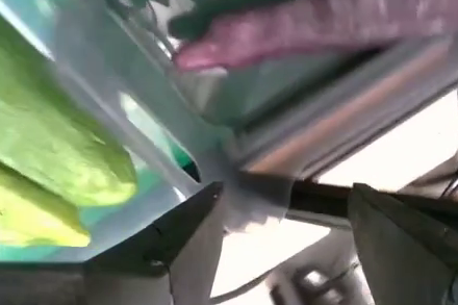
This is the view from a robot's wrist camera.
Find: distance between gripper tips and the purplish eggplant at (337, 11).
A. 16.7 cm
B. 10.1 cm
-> B. 10.1 cm
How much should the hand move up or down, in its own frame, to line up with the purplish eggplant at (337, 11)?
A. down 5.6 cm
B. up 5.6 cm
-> B. up 5.6 cm
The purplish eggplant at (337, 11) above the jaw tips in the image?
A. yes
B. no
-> A. yes
